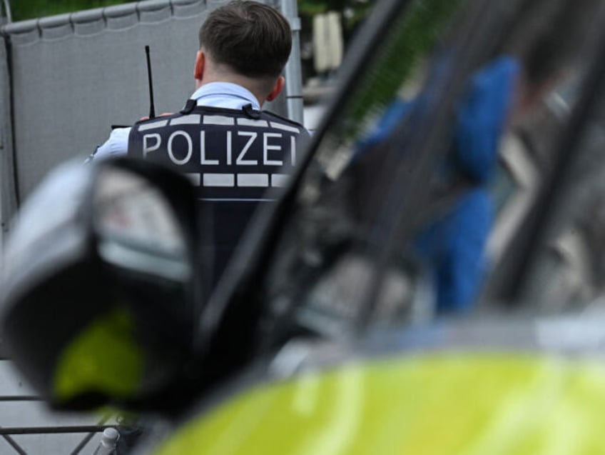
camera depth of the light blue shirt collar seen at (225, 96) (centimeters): 443
